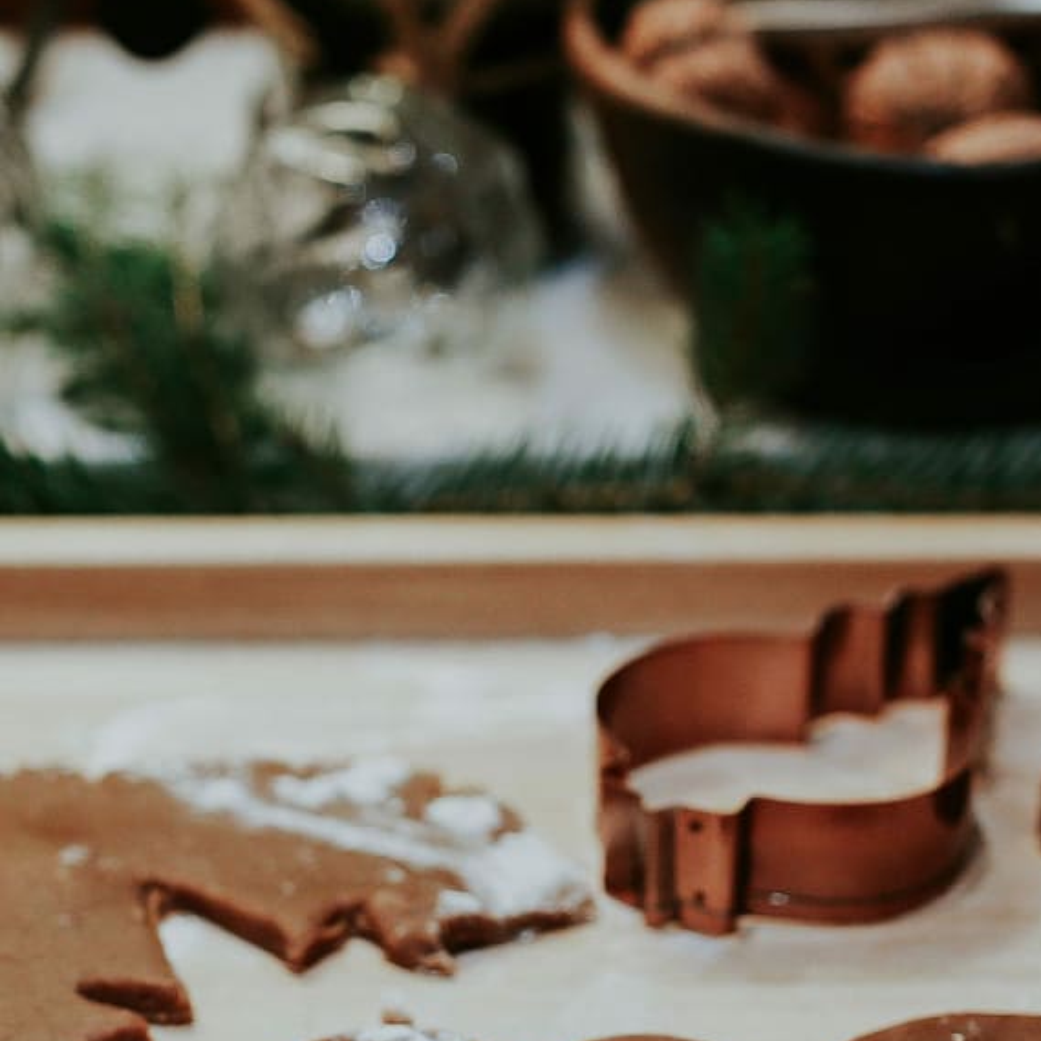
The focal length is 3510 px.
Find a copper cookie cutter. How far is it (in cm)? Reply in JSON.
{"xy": [787, 710], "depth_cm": 70.3}
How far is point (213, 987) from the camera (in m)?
0.630
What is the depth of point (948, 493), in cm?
75.1
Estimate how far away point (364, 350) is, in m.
0.844
